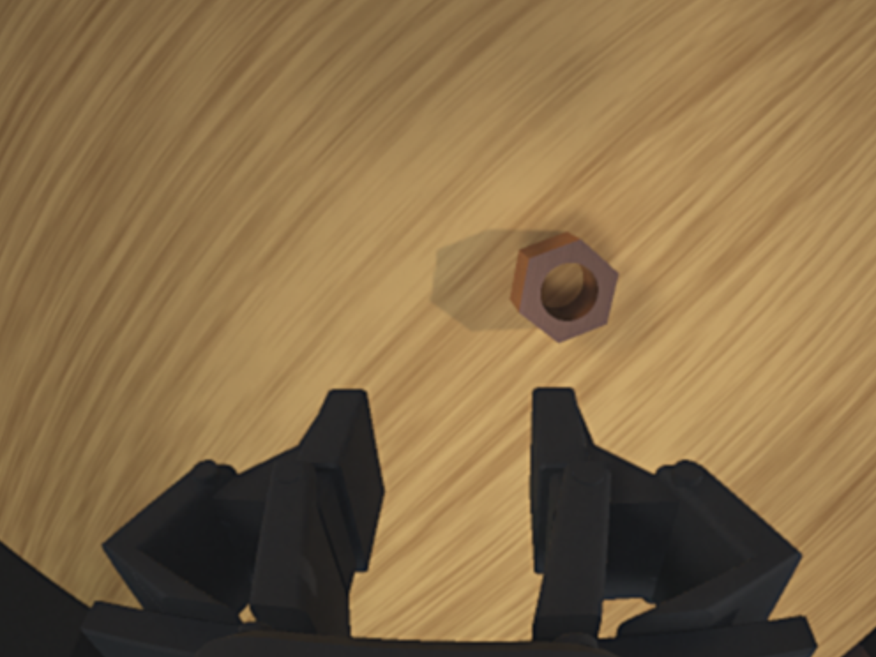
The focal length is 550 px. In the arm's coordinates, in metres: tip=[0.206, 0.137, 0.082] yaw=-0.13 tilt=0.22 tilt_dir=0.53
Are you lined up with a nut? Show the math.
Nut: at (581, 306)
Going straight down, the gripper lands at: (424, 281)
Offset right in the image ~ 0.066 m
Offset up in the image ~ -0.012 m
Image right, in the arm's axes = (cos(yaw), sin(yaw)) = (cos(-0.13), sin(-0.13)) = (0.992, -0.130)
Image up, in the arm's axes = (-sin(yaw), cos(yaw)) = (0.130, 0.992)
Move = offset right * image right + offset up * image up = 0.066 * (0.992, -0.130) + (-0.012) * (0.130, 0.992) = (0.064, -0.020) m
Target = tip + move = (0.206, 0.137) + (0.064, -0.020) = (0.270, 0.117) m
Distance to move = sqrt(0.064**2 + (-0.020)**2) = 0.067 m
Lined up (within 0.02 m)? 0.067 >= 0.02, so no
